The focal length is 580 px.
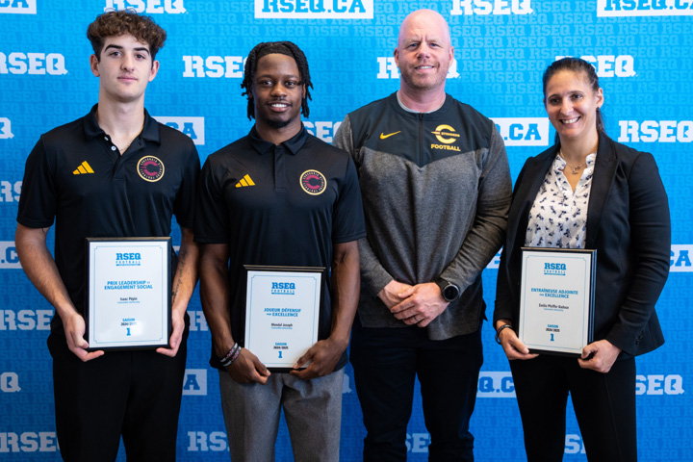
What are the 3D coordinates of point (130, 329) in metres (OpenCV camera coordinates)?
(-0.63, 0.29, 1.68)

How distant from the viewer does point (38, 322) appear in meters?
2.63

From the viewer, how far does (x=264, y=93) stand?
1783 millimetres

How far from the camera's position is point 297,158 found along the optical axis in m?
1.79

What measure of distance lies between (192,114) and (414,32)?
1075mm

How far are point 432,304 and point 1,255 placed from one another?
1942 millimetres

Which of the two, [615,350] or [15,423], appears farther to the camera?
[15,423]

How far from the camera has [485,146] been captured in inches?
80.0

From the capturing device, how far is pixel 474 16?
8.27 feet

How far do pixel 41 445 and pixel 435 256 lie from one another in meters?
2.10

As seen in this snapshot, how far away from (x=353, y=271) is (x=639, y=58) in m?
1.71

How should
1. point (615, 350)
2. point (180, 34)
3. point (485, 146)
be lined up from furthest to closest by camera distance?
point (180, 34) > point (485, 146) > point (615, 350)

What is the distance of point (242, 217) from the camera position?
173 centimetres

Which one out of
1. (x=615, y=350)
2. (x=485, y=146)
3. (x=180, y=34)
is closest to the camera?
(x=615, y=350)

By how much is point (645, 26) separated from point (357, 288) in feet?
5.97

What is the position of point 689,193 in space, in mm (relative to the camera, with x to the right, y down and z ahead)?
(1547, -167, 2596)

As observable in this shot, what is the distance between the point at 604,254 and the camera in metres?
1.70

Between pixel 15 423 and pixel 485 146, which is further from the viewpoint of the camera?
pixel 15 423

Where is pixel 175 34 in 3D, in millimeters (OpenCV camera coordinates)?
(-740, -853, 2496)

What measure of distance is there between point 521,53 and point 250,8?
1.20 meters

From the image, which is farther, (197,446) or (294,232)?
(197,446)

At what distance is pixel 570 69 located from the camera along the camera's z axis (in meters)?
1.80

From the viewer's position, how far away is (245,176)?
5.74 feet
